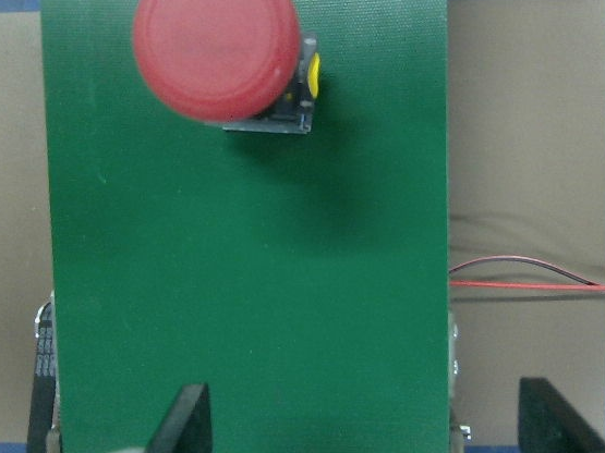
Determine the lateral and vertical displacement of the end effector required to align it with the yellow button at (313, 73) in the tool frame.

Move the gripper 1.5 centimeters to the left and 10.0 centimeters up.

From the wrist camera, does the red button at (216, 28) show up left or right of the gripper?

Easy: left.

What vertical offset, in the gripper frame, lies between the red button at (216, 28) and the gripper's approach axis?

Target offset 10.3 centimeters up.

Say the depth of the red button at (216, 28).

Its depth is about 11.3 centimeters.

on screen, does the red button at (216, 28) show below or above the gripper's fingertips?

The red button at (216, 28) appears above the gripper's fingertips in the picture.

